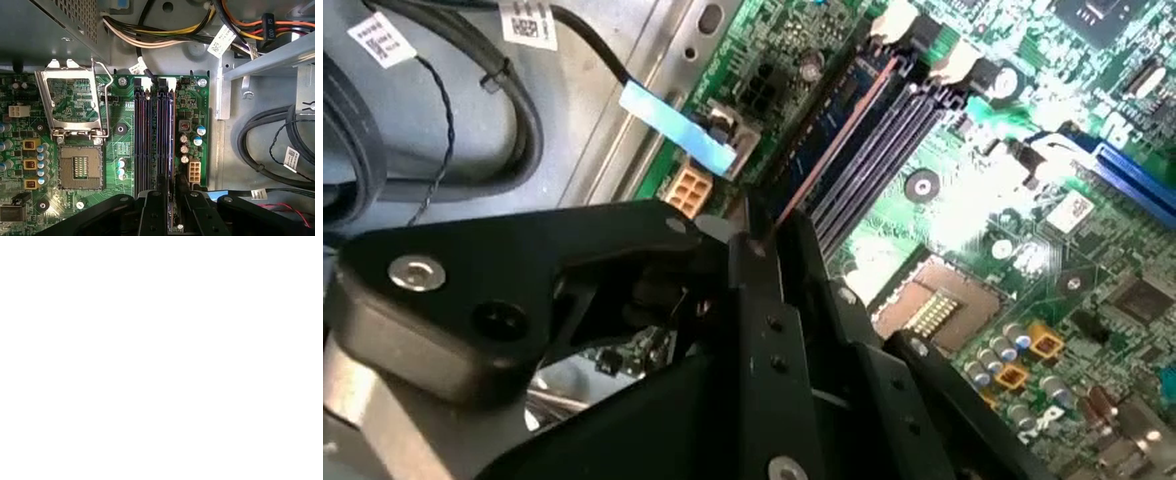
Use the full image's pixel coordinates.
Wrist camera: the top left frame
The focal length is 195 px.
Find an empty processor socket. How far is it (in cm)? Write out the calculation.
Pixel: (79, 167)
Opposite edges: (59, 168), (102, 168)
Span in the image = 102 − 59 = 43 px
Real span ≈ 4.0 cm
Distance = focal length × real span ÷ span in the image = 195 × 4.0 ÷ 43 = 18.1 cm
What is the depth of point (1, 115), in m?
0.177
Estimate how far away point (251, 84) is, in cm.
19.1
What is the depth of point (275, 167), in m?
0.196
